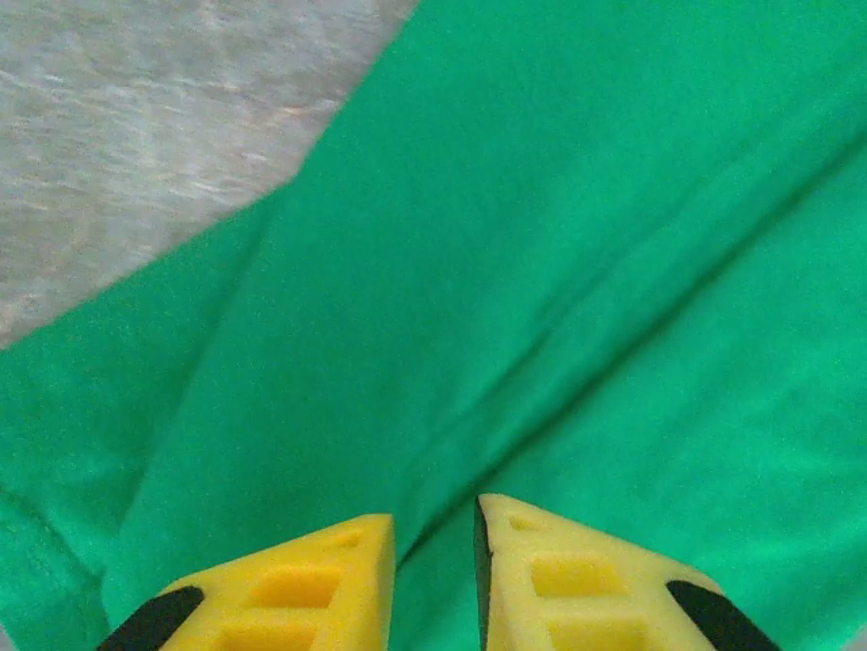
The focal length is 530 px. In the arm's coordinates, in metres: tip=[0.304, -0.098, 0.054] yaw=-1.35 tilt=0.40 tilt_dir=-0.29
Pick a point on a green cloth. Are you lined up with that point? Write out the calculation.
Green cloth: at (558, 274)
Where the gripper would land: (399, 443)
Gap right in the image ≈ 0.041 m
Gap up in the image ≈ 0.043 m
Image right, in the arm's axes = (cos(yaw), sin(yaw)) = (cos(-1.35), sin(-1.35)) = (0.219, -0.976)
Image up, in the arm's axes = (-sin(yaw), cos(yaw)) = (0.976, 0.219)
Move = gap right × image right + gap up × image up = 0.041 × (0.219, -0.976) + 0.043 × (0.976, 0.219) = (0.051, -0.031) m
Goal = tip + move = (0.304, -0.098) + (0.051, -0.031) = (0.355, -0.129) m
Length of the move = √(0.051² + (-0.031)²) = 0.060 m
Lined up (within 0.02 m)? 0.060 ≥ 0.02, so no
